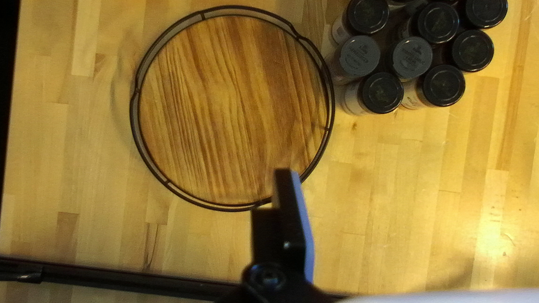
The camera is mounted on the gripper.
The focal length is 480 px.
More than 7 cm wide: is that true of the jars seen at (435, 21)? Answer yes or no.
No.
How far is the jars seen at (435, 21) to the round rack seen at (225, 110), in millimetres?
Roughly 249 mm.
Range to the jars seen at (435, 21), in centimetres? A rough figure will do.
Roughly 49 cm.
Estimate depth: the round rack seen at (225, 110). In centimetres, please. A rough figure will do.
Roughly 59 cm.
